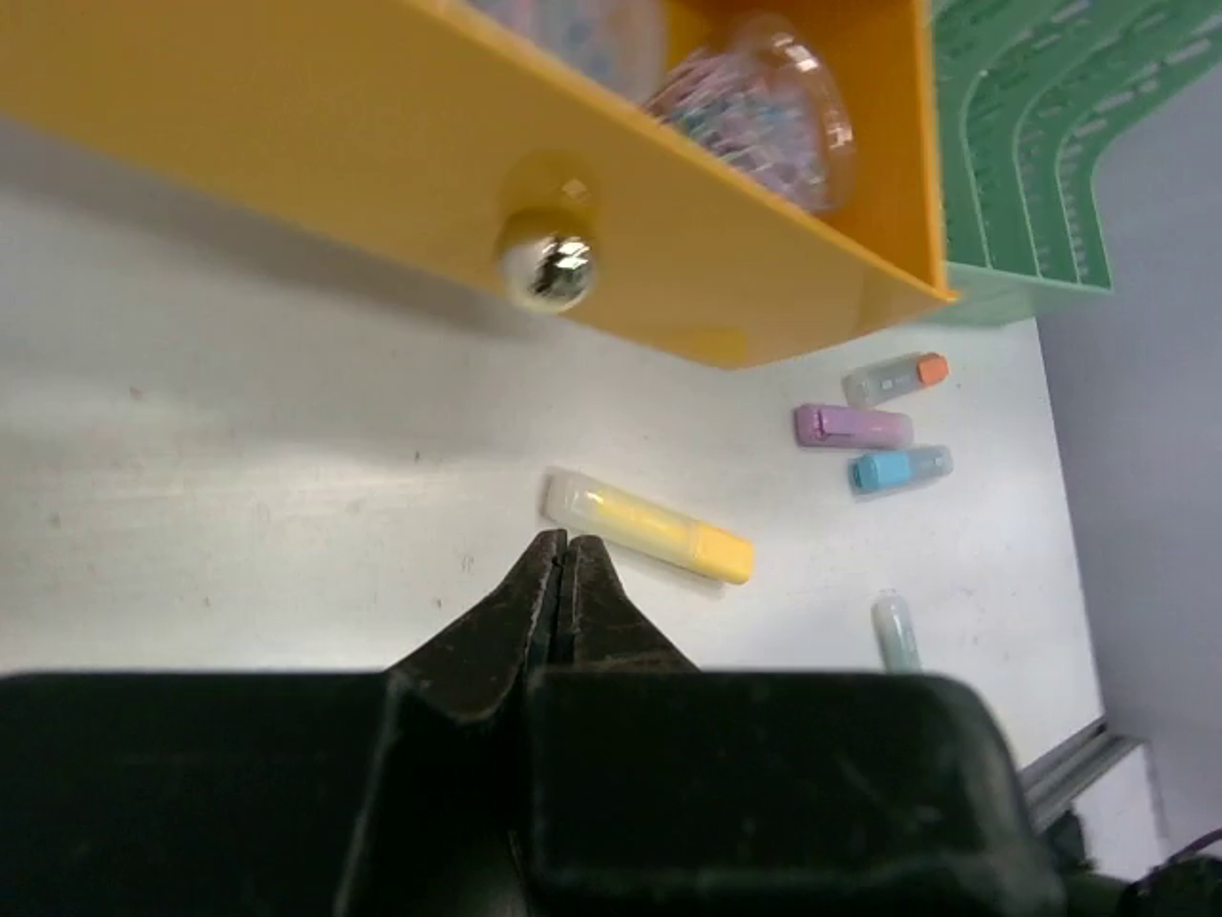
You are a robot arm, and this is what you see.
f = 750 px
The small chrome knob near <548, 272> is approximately 0.020 m in width.
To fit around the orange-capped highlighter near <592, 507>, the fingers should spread 0.022 m.
